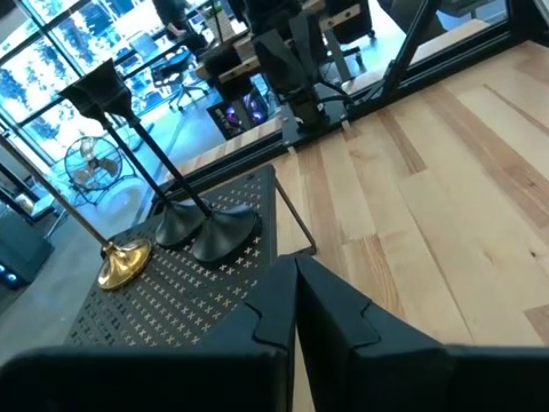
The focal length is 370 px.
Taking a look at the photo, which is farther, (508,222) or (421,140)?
(421,140)

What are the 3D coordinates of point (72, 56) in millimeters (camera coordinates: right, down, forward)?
(-2274, -1680, 4076)

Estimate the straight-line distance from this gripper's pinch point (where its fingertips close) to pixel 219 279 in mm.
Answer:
200

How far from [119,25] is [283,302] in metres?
4.652

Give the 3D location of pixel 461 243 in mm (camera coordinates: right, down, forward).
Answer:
(193, 39, 388)

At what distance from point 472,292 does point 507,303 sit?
2.9 centimetres

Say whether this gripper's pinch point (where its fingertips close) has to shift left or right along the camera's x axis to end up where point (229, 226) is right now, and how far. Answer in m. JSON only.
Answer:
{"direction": "left", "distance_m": 0.046}

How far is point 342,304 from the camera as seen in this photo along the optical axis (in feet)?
0.237

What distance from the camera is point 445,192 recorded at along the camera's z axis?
45.4cm

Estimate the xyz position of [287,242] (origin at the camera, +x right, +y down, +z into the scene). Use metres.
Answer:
(0.018, 0.051, 0.529)

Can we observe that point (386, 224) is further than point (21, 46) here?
No

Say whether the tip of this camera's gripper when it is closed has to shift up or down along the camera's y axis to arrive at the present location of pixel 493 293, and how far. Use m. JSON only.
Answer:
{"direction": "down", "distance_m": 0.057}

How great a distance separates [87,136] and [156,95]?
0.889 m

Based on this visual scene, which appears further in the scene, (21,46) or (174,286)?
(21,46)

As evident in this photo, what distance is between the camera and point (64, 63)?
4104 millimetres

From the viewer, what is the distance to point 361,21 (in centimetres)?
42.4

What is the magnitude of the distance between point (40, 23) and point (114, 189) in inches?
78.49

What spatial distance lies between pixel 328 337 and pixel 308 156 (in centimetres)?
63.7

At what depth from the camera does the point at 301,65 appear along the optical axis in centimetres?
39.8

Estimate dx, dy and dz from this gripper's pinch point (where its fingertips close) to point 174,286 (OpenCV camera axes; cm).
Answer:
(-9.4, 5.1, 21.2)

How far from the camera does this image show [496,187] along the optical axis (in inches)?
16.60

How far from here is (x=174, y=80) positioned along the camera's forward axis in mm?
4130

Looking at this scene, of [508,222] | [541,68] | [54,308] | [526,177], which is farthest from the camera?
[54,308]

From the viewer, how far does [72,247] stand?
10.907 feet

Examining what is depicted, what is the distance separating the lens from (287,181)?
659 mm

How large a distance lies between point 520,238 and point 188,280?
0.316 metres

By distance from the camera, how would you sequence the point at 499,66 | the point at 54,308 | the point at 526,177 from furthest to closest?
the point at 54,308 → the point at 499,66 → the point at 526,177
